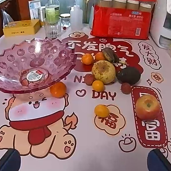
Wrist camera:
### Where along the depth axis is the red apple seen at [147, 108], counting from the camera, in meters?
0.350 m

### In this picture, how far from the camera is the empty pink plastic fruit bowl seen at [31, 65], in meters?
0.502 m

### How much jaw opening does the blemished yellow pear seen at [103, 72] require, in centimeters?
7.6 cm

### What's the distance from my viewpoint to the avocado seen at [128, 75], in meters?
0.422 m

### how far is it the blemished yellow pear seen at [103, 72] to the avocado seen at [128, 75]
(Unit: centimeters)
7.7 cm

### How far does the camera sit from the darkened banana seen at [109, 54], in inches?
16.7 in

